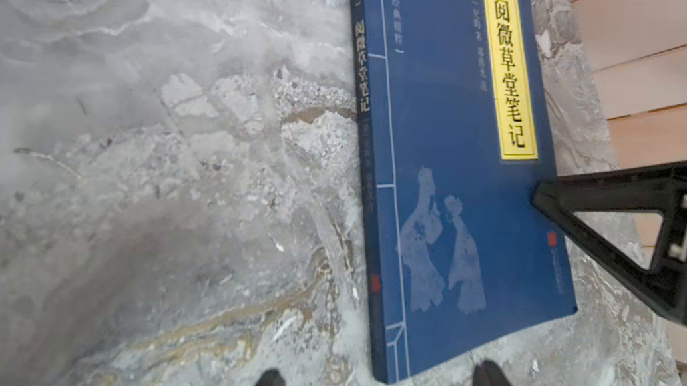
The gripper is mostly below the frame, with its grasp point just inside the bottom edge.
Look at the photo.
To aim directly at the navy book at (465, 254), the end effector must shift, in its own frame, down.
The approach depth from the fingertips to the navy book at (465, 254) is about 9.2 centimeters.
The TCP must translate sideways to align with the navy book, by 3.8 centimeters right.
